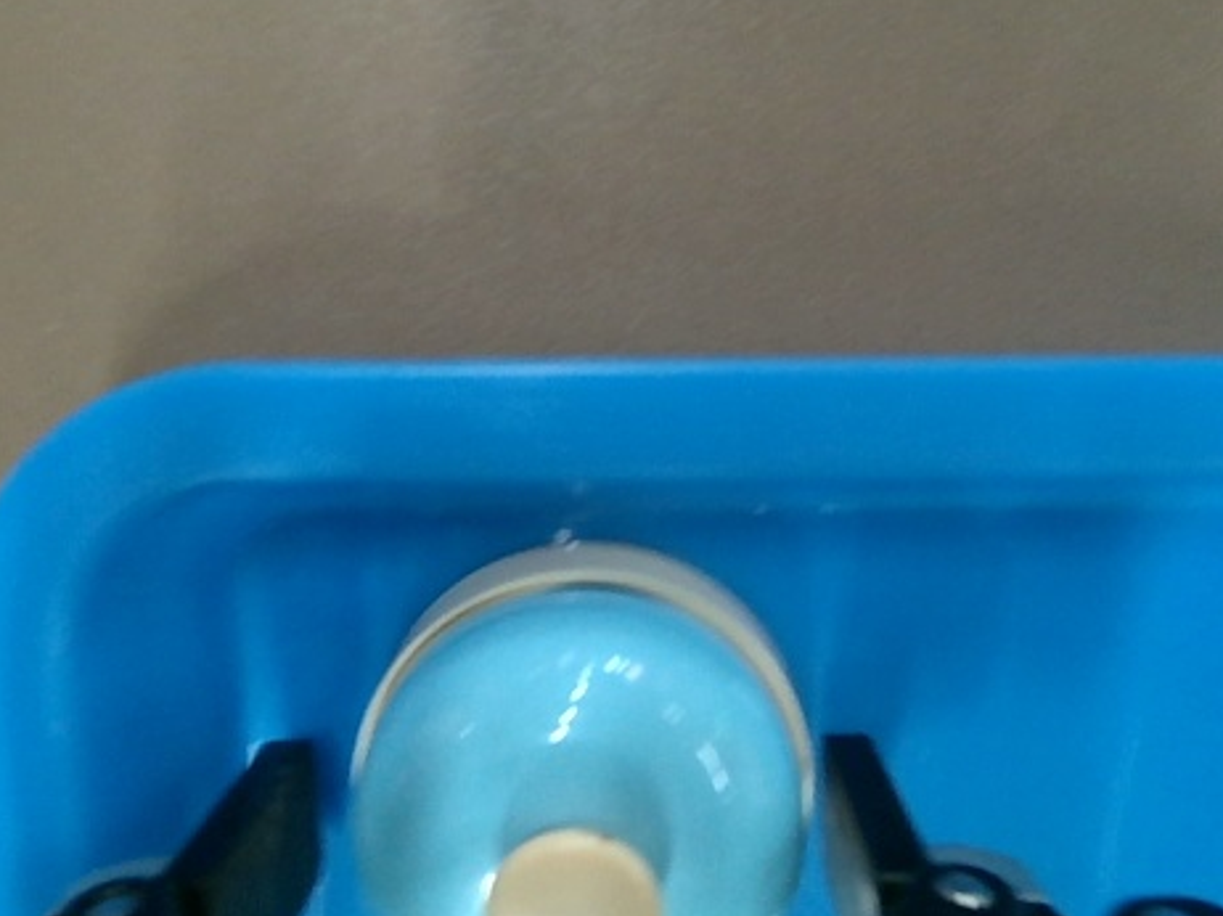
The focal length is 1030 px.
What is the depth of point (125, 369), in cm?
15.1
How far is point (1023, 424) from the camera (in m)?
0.121
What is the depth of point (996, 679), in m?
0.152
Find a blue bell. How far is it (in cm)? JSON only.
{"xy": [578, 800], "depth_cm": 11.7}
